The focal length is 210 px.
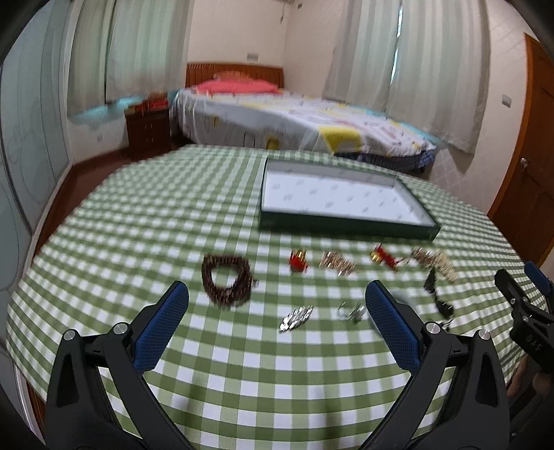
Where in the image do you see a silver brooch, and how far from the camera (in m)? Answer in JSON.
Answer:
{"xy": [296, 317], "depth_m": 0.202}

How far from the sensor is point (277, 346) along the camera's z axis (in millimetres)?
176

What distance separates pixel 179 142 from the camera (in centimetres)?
203.7

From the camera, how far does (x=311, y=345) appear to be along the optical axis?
17.9 centimetres

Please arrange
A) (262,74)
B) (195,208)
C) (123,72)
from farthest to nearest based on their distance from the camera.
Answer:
(262,74), (123,72), (195,208)

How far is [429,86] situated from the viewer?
3.664ft

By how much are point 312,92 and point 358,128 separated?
187.3cm

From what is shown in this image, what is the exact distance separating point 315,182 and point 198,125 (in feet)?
4.443

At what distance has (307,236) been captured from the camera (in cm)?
30.8

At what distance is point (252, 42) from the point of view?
200.6 cm

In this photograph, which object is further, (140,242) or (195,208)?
(195,208)

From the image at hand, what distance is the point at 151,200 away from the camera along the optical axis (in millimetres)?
342

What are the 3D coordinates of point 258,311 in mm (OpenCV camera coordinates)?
(-20, 90, 205)

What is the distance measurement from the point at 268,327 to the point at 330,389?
0.087 m

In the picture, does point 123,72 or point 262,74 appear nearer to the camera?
point 123,72

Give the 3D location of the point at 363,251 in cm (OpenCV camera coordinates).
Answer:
(12.6, 4.2, 29.2)

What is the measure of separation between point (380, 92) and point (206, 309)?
2.101 metres

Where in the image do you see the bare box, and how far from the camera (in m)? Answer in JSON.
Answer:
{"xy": [346, 227], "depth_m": 0.308}

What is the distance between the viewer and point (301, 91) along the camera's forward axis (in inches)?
93.24

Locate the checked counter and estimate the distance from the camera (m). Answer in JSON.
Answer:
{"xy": [139, 222], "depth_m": 0.291}
